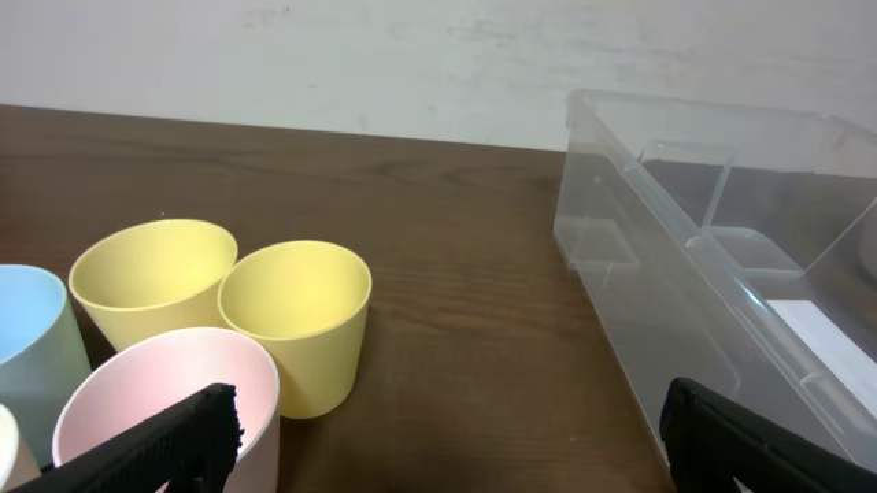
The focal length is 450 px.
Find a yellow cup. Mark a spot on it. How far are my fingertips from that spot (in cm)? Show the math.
Where the fingertips would meet: at (437, 405), depth ≈ 9.5 cm
Yellow cup: at (296, 288), depth ≈ 27.4 cm
Forward = object depth − fingertip depth = 27.4 − 9.5 = 17.9 cm
Right of the fingertips ≈ -8.9 cm
Down from the fingertips ≈ -0.9 cm
Distance = √(forward² + right² + down²) = √(17.9² + (-8.9)² + (-0.9)²) = 20.0 cm
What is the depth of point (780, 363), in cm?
16.1
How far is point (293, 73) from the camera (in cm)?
55.3
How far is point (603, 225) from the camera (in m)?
0.33
